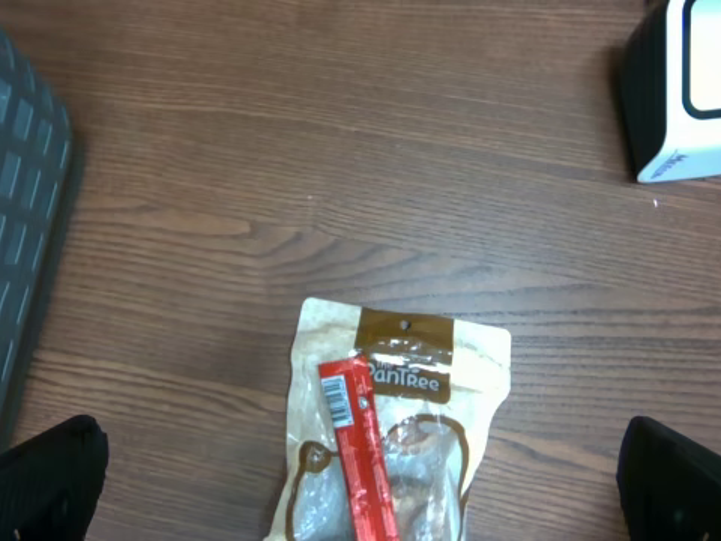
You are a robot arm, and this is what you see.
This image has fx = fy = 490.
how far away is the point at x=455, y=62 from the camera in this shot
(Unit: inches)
16.0in.
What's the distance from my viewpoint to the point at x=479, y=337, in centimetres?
36.0cm.
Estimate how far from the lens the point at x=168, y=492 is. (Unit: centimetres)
34.2cm.
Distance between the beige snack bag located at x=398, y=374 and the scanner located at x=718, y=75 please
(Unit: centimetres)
29.4cm.
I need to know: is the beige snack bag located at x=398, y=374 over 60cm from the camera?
Nope.
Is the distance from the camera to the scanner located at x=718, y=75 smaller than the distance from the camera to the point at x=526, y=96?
Yep.
